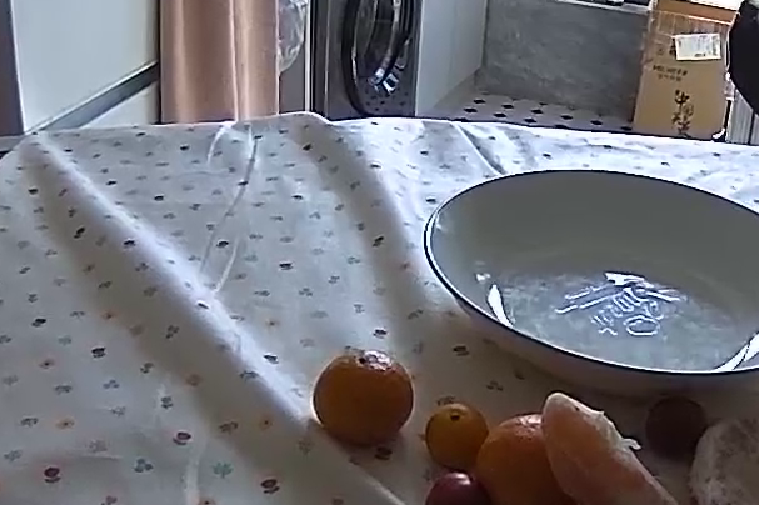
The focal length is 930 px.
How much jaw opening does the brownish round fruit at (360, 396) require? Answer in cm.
around 4.0 centimetres
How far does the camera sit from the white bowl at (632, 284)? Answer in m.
around 0.496 metres
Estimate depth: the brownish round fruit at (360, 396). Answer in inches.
around 14.2 inches
